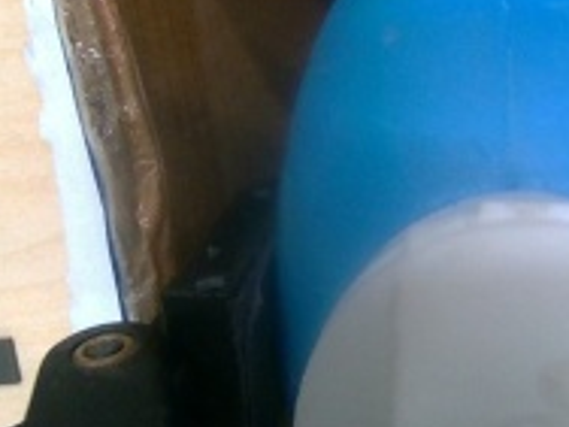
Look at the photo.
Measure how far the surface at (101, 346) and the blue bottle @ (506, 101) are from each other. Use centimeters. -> roughly 5.1 cm
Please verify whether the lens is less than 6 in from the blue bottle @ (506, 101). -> yes
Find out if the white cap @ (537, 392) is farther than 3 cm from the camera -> yes
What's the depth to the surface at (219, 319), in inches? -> roughly 2.9 in
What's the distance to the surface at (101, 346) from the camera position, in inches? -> roughly 3.0 in
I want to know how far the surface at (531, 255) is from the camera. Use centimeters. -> roughly 5.6 cm
